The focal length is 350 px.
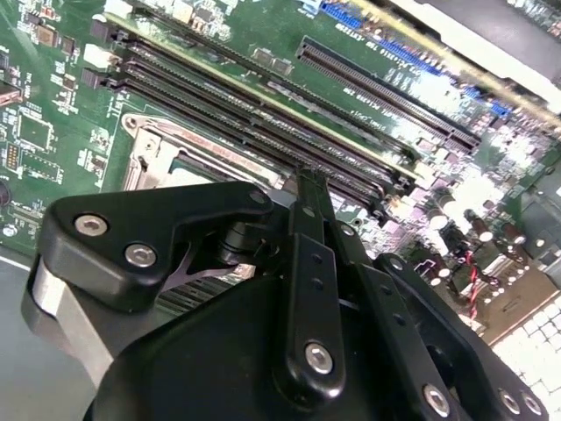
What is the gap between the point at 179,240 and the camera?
0.09 m

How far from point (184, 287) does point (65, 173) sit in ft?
0.31

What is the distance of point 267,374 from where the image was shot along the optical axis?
6.5cm

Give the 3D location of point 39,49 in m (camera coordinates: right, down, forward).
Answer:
(-0.108, -0.072, 0.155)

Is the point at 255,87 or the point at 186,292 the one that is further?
the point at 186,292

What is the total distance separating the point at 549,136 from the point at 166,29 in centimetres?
17.4

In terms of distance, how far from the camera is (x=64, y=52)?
154 millimetres

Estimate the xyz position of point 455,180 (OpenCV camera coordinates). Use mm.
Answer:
(87, -14, 172)

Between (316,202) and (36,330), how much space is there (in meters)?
0.10

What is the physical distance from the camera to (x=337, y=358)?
67 millimetres

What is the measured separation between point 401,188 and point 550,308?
88mm

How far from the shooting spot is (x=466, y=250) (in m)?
0.17

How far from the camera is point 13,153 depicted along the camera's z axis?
0.18 meters

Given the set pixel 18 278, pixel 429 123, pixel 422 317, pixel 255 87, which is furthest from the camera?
pixel 18 278

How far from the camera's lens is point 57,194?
0.19 metres

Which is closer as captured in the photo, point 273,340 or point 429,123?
point 273,340

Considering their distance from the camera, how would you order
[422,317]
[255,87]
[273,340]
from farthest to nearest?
[255,87] > [422,317] > [273,340]

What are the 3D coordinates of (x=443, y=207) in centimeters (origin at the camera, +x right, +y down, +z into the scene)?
(8.1, 0.0, 17.1)

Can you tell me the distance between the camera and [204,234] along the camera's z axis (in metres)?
0.10

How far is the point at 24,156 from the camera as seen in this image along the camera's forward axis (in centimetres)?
18.4

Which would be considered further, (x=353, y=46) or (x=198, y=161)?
(x=198, y=161)

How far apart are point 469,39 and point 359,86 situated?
0.07 meters

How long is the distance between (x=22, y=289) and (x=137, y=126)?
12.7 cm
